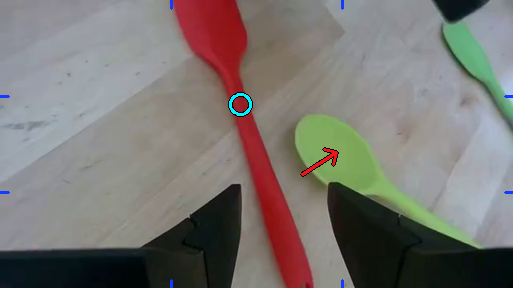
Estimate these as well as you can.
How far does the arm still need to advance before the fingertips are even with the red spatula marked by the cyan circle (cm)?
4.9

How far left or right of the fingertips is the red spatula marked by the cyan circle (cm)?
left: 2.1

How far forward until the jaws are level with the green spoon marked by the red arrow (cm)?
4.7

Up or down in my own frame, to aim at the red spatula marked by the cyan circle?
up

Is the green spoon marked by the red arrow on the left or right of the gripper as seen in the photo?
right

